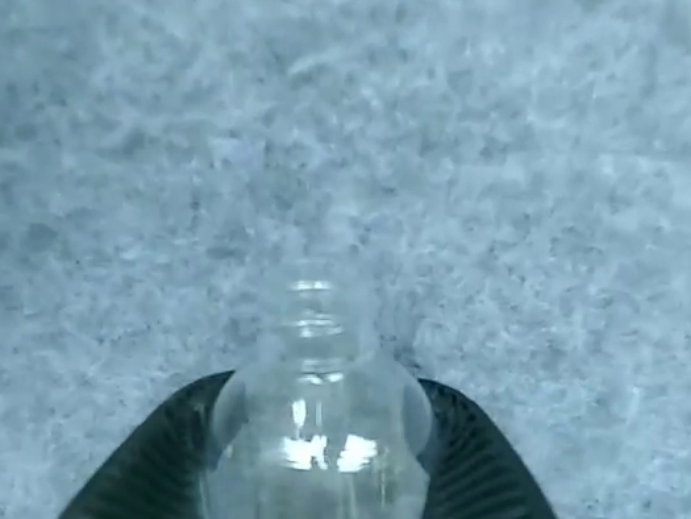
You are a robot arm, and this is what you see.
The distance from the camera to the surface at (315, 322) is 4.4 in.
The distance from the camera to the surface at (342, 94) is 4.1 in.
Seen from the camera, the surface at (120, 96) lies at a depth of 4.1 in.
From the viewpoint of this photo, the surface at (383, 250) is 4.4 in away.
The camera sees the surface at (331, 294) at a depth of 4.4 in.
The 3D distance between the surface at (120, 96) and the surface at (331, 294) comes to 2.0 in.
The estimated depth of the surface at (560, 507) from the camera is 5.0 in.
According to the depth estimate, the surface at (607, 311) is 4.5 in from the camera.
